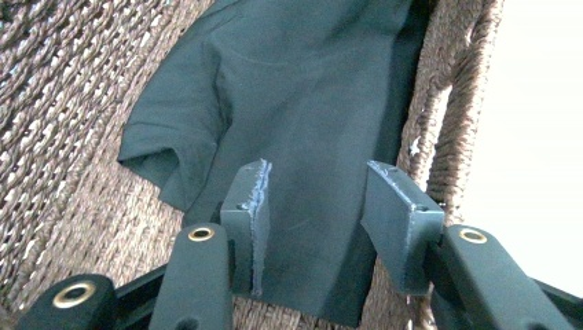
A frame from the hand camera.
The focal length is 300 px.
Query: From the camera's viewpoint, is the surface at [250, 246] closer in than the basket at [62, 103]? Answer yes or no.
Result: Yes
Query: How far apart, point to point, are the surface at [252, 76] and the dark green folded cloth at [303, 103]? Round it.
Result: 4 centimetres
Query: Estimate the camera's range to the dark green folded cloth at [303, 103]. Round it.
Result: 21 centimetres
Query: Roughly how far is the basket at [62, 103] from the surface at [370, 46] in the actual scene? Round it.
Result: 24 centimetres
